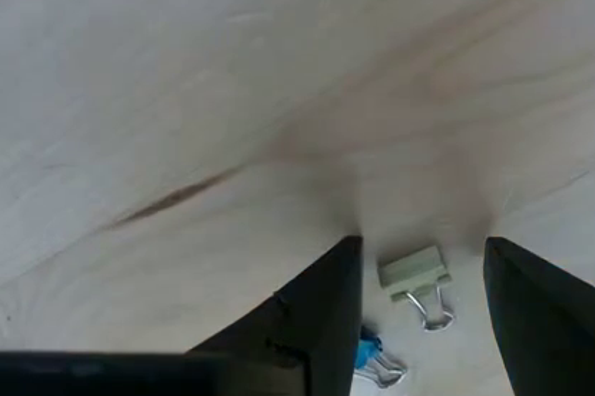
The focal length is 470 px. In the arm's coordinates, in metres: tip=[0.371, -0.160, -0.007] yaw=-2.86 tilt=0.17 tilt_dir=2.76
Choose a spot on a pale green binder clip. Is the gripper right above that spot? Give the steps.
Pale green binder clip: at (416, 270)
Where the gripper would land: (411, 256)
Error right in the image ≈ 0.001 m
Error up in the image ≈ -0.001 m
Image right, in the arm's axes = (cos(yaw), sin(yaw)) = (cos(-2.86), sin(-2.86)) = (-0.961, -0.278)
Image up, in the arm's axes = (-sin(yaw), cos(yaw)) = (0.278, -0.961)
Move = error right × image right + error up × image up = 0.001 × (-0.961, -0.278) + (-0.001) × (0.278, -0.961) = (-0.001, 0.001) m
Goal = tip + move = (0.371, -0.160) + (-0.001, 0.001) = (0.370, -0.159) m
Distance to move = √((-0.001)² + 0.001²) = 0.001 m
Lined up (within 0.02 m)? 0.001 < 0.02, so yes
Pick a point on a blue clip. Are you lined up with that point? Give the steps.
Blue clip: at (374, 360)
Where the gripper would land: (411, 256)
Error right in the image ≈ -0.009 m
Error up in the image ≈ -0.029 m
Image right, in the arm's axes = (cos(yaw), sin(yaw)) = (cos(-2.86), sin(-2.86)) = (-0.961, -0.278)
Image up, in the arm's axes = (-sin(yaw), cos(yaw)) = (0.278, -0.961)
Move = error right × image right + error up × image up = -0.009 × (-0.961, -0.278) + (-0.029) × (0.278, -0.961) = (0.001, 0.030) m
Goal = tip + move = (0.371, -0.160) + (0.001, 0.030) = (0.372, -0.130) m
Distance to move = √(0.001² + 0.030²) = 0.030 m
Lined up (within 0.02 m)? 0.030 ≥ 0.02, so no
